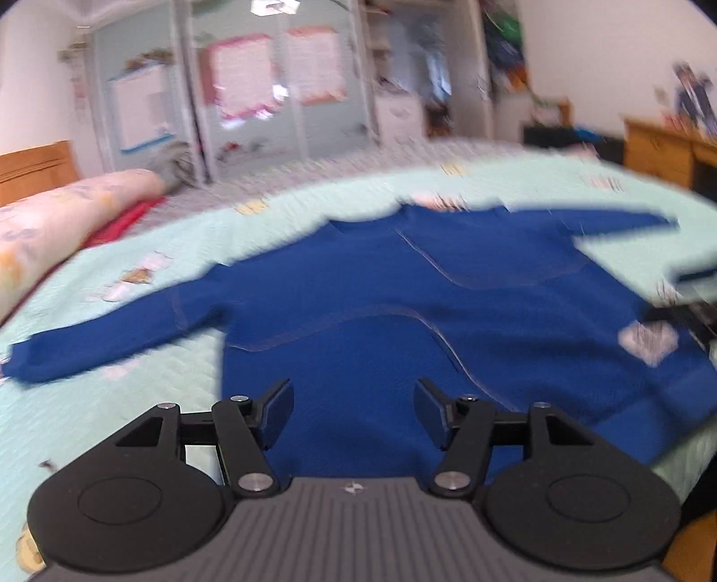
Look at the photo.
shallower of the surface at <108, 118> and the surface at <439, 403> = the surface at <439, 403>
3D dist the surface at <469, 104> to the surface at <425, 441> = 3.3 m
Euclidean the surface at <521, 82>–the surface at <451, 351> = 3.2 m
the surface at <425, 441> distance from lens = 0.2 m
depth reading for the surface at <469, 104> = 2.6 m
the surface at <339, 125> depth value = 2.3 m
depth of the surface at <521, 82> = 2.2 m
